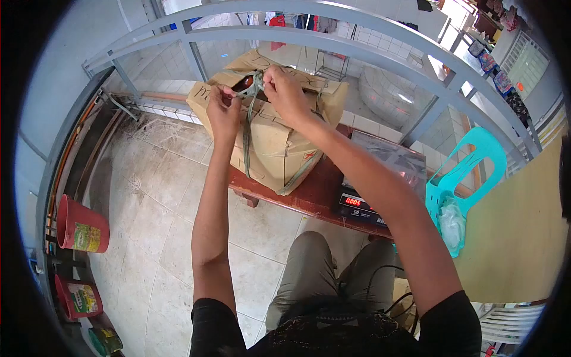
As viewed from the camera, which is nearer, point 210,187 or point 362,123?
point 210,187

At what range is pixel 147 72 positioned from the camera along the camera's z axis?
1.597 metres

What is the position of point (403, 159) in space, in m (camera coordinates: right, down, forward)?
(0.424, -0.060, 0.611)

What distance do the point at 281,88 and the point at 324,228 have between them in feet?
2.937

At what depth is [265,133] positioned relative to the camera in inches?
15.00

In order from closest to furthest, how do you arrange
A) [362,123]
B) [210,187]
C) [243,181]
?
[210,187]
[243,181]
[362,123]

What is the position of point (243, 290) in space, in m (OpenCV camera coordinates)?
(-0.289, 0.671, 0.880)

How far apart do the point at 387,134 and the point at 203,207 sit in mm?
1290

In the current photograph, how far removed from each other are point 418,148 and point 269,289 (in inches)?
56.22

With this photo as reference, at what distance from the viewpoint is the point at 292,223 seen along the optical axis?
3.382 ft

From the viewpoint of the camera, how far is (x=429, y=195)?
0.707 meters

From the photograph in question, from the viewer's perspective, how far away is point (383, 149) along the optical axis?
0.615m

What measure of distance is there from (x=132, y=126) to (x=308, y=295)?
87.52 inches

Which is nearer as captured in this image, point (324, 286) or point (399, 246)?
point (399, 246)

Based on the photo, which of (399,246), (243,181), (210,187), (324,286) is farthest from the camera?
(243,181)

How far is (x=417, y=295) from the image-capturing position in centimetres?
16.2

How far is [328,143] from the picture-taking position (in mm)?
286

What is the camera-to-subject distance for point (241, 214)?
104.7 cm

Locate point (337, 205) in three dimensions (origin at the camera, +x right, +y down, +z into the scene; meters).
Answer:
(0.161, 0.113, 0.652)

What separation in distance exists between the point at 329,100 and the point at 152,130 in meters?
1.724

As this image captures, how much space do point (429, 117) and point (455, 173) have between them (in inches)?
58.93

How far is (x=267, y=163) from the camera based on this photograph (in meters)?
0.464

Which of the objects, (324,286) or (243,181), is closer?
(324,286)
